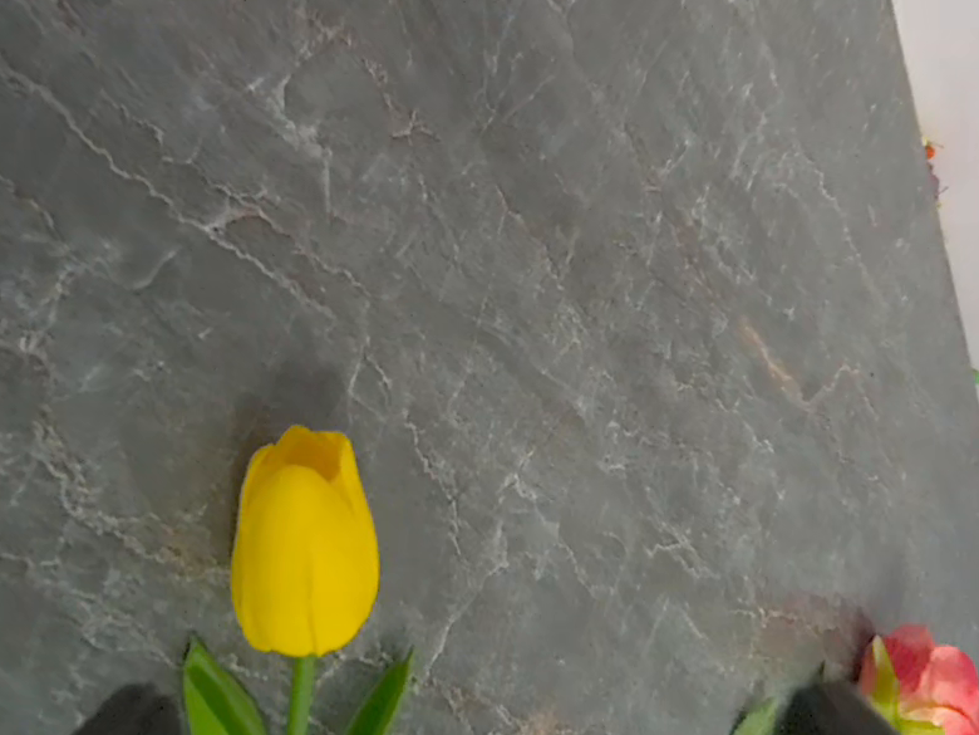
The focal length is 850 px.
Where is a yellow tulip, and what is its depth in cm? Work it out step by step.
Position in the image: (303, 550)
Edge pixels: (235, 541), (375, 541)
Size in pixels = 375 − 235 = 140 px
Actual size ≈ 3.1 cm
Distance from the camera = focal length × actual size / size in pixels = 850 × 3.1 / 140 = 18.8 cm
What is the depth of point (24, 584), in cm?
17.1
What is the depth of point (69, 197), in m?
0.172
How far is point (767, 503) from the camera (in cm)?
38.2
